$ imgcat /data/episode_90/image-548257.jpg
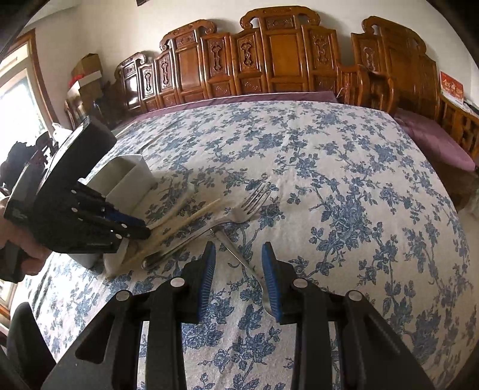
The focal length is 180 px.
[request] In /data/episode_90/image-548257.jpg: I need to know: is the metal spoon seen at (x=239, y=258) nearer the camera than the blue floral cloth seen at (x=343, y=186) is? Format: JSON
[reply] {"answer": true}
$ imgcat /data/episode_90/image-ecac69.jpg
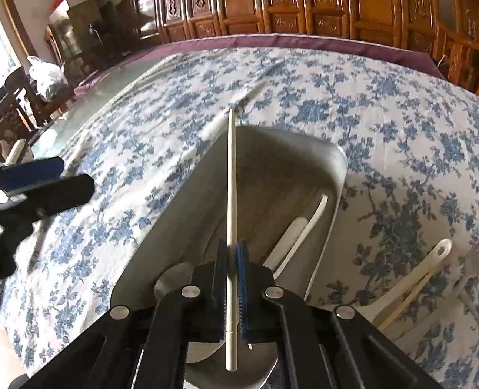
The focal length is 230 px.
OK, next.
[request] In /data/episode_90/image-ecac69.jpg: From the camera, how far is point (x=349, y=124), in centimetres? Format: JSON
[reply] {"answer_cm": 27.6}
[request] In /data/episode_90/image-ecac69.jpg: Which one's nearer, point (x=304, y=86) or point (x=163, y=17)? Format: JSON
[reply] {"answer": "point (x=304, y=86)"}
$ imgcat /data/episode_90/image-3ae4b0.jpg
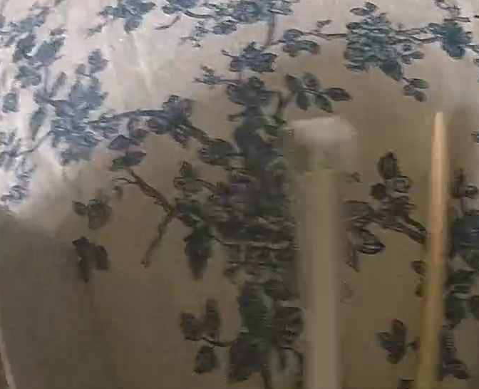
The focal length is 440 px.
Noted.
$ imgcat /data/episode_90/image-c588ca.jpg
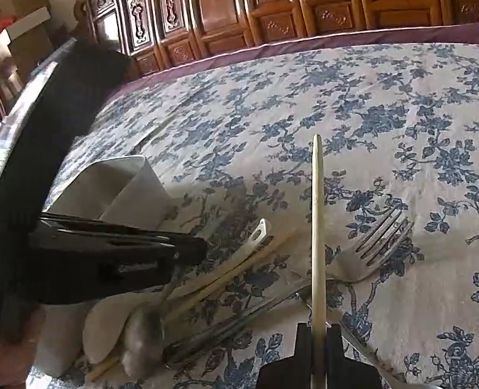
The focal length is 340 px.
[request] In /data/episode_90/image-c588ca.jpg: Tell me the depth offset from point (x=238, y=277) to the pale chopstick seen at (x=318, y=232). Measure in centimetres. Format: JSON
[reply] {"answer_cm": -6.9}
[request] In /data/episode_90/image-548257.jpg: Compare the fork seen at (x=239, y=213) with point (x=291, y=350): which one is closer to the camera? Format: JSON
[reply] {"answer": "point (x=291, y=350)"}
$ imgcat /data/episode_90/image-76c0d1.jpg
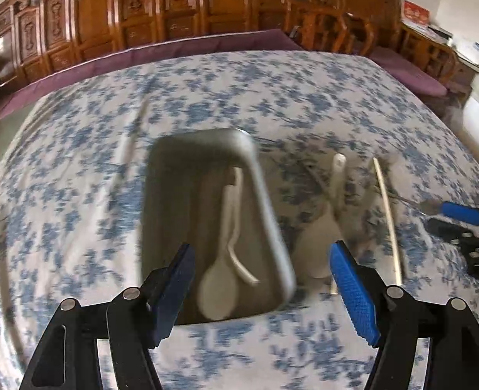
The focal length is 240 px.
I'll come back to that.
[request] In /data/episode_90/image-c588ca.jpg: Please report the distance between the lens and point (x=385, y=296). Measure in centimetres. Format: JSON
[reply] {"answer_cm": 17.7}
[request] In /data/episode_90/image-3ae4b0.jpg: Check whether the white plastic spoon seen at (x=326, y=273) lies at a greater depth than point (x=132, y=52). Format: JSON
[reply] {"answer": false}
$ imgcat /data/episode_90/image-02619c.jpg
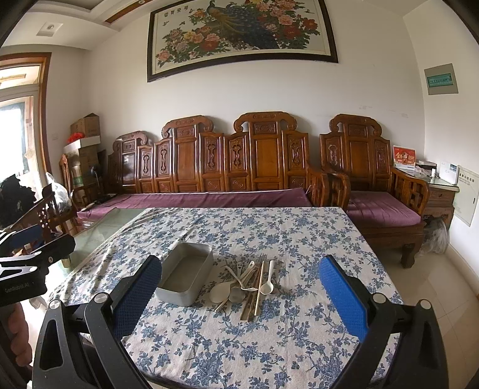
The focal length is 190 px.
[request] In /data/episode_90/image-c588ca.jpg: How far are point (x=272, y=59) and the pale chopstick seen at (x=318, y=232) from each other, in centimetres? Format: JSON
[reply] {"answer_cm": 53.8}
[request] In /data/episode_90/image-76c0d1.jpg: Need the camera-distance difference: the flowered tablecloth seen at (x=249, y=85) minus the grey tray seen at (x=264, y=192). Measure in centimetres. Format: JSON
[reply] {"answer_cm": 22.0}
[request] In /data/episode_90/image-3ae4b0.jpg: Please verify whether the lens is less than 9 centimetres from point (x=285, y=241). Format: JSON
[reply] {"answer": false}
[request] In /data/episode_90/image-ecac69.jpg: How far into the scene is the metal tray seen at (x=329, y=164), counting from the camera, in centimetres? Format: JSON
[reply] {"answer_cm": 19.6}
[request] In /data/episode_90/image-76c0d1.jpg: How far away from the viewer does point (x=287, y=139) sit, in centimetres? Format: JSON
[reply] {"answer_cm": 35.0}
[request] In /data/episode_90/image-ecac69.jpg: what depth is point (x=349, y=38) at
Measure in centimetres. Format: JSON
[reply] {"answer_cm": 81.4}
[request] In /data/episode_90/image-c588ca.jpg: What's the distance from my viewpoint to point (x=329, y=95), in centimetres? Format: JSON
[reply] {"answer_cm": 40.7}
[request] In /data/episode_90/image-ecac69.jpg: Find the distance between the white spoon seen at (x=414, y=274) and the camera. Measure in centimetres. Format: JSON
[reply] {"answer_cm": 15.0}
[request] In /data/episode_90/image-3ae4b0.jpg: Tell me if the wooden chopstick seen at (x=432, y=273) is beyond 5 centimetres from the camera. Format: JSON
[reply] {"answer": true}
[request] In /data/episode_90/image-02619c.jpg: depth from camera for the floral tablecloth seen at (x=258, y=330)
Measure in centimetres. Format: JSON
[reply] {"answer_cm": 33.1}
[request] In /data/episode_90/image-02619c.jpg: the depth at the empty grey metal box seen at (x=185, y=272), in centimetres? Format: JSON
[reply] {"answer_cm": 52.4}
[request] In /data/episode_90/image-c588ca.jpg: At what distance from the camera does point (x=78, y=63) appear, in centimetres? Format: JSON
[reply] {"answer_cm": 11.7}
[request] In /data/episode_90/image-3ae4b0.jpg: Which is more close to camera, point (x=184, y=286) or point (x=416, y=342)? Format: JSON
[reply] {"answer": "point (x=416, y=342)"}
